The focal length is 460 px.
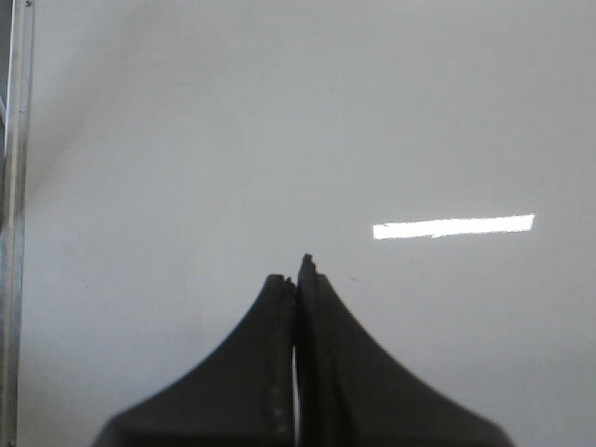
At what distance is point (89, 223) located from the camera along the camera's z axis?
393 millimetres

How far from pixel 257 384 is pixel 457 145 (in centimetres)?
34.3

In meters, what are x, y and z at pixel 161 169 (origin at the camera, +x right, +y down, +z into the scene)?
(-0.118, -0.029, 0.395)

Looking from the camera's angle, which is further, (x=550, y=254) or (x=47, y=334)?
(x=47, y=334)

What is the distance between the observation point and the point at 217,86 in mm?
403

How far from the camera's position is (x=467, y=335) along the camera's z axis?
1.158ft

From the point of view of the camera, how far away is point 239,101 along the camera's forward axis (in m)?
0.399

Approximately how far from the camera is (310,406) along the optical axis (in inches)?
3.41

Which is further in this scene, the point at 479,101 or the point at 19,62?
the point at 19,62

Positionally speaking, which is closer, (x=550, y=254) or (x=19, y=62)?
(x=550, y=254)

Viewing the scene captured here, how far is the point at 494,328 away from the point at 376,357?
311 millimetres

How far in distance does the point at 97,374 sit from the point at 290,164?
0.763 feet

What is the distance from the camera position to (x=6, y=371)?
14.90 inches

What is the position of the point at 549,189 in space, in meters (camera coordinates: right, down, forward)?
(0.197, -0.010, 0.362)

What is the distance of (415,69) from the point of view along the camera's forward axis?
1.274 ft

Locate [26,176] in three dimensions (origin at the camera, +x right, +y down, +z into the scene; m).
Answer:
(-0.239, -0.023, 0.405)

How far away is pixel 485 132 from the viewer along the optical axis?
0.374m

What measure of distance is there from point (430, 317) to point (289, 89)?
8.70 inches

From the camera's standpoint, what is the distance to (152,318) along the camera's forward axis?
37.6 centimetres

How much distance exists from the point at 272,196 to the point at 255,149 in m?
0.043

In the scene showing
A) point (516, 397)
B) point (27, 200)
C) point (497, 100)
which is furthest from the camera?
point (27, 200)

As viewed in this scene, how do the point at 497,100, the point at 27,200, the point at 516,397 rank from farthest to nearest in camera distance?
the point at 27,200 → the point at 497,100 → the point at 516,397

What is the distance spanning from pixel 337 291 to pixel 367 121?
143mm
